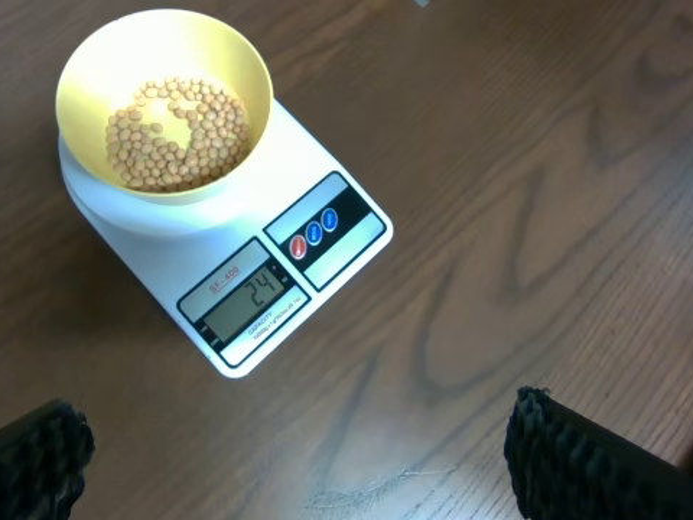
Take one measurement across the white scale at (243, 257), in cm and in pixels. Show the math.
Actual size ≈ 15.1 cm
Opposite edges: (134, 274), (300, 126)
Size in the image = √((300 − 134)² + (274 − 126)²) = 222 px
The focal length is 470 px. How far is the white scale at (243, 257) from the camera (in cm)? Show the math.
Distance from the camera = focal length × actual size ÷ size in the image = 470 × 15.1 ÷ 222 = 32.0 cm
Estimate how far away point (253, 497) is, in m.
0.28
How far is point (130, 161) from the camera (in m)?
0.29
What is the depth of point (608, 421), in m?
0.31
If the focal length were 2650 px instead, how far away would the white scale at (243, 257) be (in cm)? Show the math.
Distance from the camera = focal length × actual size ÷ size in the image = 2650 × 15.1 ÷ 222 = 180.2 cm
